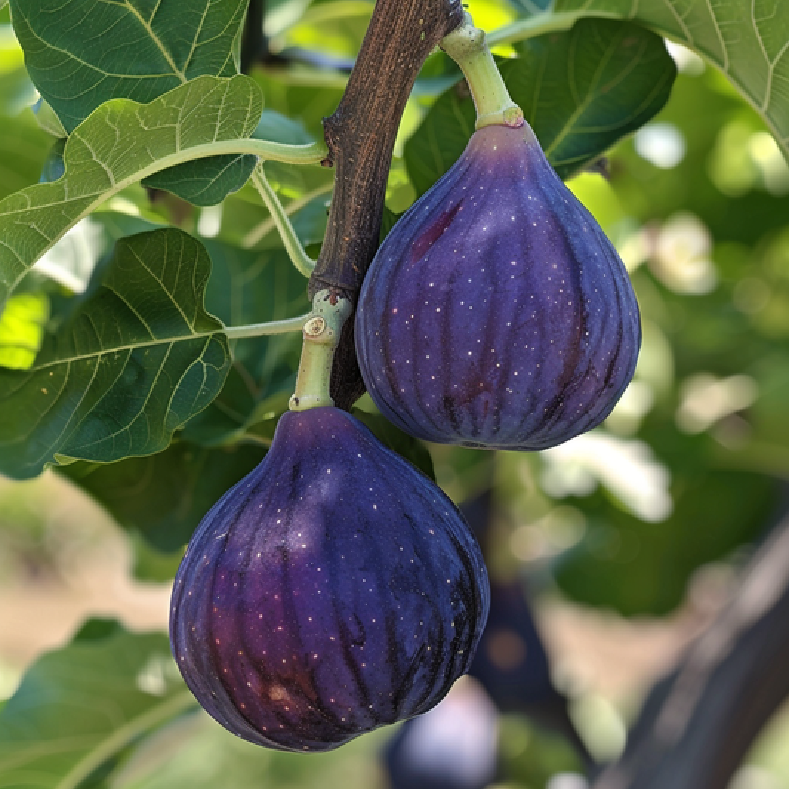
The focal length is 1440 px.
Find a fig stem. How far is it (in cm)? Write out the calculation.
Location: (319, 350)
Edge pixels: (305, 410), (333, 290)
Size in pixels = √((333 - 305)² + (410 - 290)²) = 123 px
Real size ≈ 2.0 cm
Depth = focal length × real size / size in pixels = 1440 × 2.0 / 123 = 23.4 cm
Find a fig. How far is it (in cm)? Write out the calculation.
Location: (327, 592)
Edge pixels: (250, 740), (398, 456)
Size in pixels = √((398 - 250)² + (740 - 456)²) = 320 px
Real size ≈ 4.9 cm
Depth = focal length × real size / size in pixels = 1440 × 4.9 / 320 = 22.1 cm
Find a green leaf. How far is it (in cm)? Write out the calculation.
Location: (560, 96)
Edge pixels: (406, 156), (669, 58)
Size in pixels = √((669 - 406)² + (156 - 58)²) = 281 px
Real size ≈ 5.8 cm
Depth = focal length × real size / size in pixels = 1440 × 5.8 / 281 = 29.7 cm
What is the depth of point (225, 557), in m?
0.219
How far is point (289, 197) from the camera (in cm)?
32.8
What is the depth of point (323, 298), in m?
0.235
